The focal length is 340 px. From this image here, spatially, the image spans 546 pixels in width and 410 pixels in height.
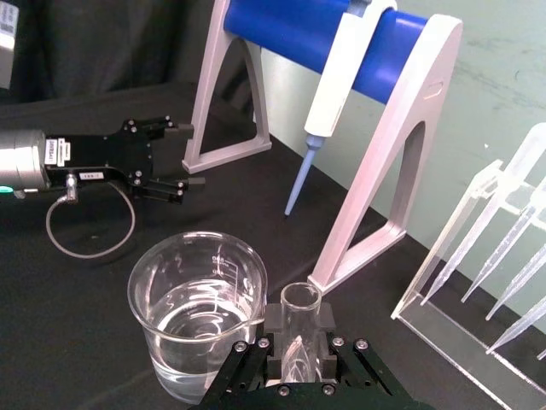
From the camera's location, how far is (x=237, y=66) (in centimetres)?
84.6

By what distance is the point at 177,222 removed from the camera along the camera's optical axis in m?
0.44

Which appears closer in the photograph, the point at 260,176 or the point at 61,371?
the point at 61,371

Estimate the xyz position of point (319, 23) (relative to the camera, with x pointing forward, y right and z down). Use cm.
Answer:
(32.7, 4.7, -17.8)

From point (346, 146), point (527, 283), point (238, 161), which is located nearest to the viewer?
point (238, 161)

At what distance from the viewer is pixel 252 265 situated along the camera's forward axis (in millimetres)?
264

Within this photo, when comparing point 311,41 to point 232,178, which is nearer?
point 311,41

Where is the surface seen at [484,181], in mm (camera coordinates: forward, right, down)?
(246, 157, -18)

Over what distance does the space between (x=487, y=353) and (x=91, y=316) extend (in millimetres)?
388

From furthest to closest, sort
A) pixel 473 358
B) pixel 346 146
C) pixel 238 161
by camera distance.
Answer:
1. pixel 346 146
2. pixel 238 161
3. pixel 473 358

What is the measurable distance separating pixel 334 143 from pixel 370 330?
65.2 cm

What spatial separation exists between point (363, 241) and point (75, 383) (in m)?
0.34

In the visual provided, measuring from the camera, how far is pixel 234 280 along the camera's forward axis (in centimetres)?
28.6

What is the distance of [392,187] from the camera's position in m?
0.83

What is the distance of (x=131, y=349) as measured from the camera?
1.021ft

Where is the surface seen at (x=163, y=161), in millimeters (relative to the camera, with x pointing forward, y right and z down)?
(543, -176, -72)

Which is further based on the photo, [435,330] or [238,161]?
[238,161]

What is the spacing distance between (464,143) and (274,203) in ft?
1.38

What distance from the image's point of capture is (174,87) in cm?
76.3

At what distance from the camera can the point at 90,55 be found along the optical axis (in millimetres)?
680

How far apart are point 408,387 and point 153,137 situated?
0.37 metres

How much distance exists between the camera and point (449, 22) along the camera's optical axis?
24.4 cm

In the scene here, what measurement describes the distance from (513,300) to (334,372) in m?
0.68
